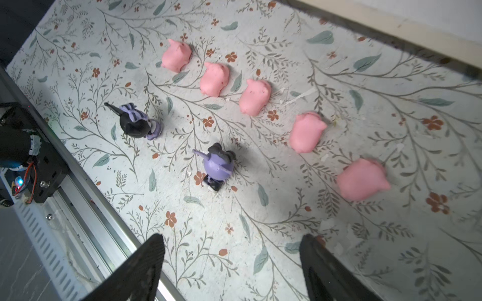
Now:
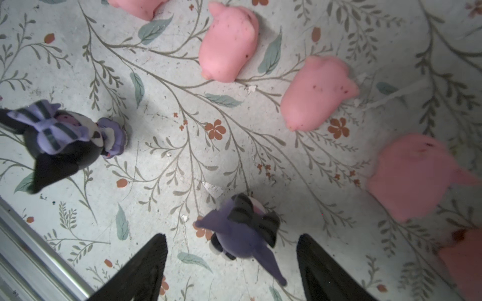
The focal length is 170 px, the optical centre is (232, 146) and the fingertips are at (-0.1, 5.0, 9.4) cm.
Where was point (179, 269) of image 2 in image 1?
[184, 207]
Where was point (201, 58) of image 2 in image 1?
[200, 85]
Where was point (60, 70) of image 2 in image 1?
[130, 98]
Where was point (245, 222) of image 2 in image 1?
[216, 152]
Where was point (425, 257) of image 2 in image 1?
[331, 185]
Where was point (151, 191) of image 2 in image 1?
[171, 159]
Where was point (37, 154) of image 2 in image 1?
[126, 123]
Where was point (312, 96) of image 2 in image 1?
[250, 96]
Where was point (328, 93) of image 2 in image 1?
[257, 94]
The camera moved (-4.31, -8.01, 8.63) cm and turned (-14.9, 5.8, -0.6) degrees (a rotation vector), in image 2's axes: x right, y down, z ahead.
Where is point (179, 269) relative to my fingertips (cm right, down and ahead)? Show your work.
Match in image 1: (184, 207)
Lens distortion: small
With the camera's turn undone = (184, 207) rotated by (14.9, -5.8, 0.6) degrees = (168, 161)
Disparity in y = 161 - 269 = -108 px
Pixels from centre = 161 - 146 = 15 px
Depth = (focal length · move down - pixels from centre · move ahead) / disparity = (170 · (-8.01) - 15 · 8.63) / (-108) = (-1361.7 - 129.45) / (-108) = -1491.15 / (-108) = 13.8 cm
Right of the camera ≈ -4.3 cm
Down from the camera ≈ 9.4 cm
Offset = (right, down, depth) - fingertips = (-4.3, 9.4, 13.8) - (-0.1, 5.0, 9.4) = (-4.2, 4.4, 4.4) cm
Is that point where the fingertips would close? no
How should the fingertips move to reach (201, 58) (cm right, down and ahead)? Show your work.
Match in image 1: (200, 85)
Lens distortion: small, but non-square pixels can throw off triangulation
Depth by eye ≈ 10.6 cm
Right of the camera ≈ -1.9 cm
Down from the camera ≈ -5.2 cm
Offset = (right, down, depth) - fingertips = (-1.9, -5.2, 10.6) - (-0.1, 5.0, 9.4) = (-1.8, -10.2, 1.2) cm
Is that point where the fingertips would close? no
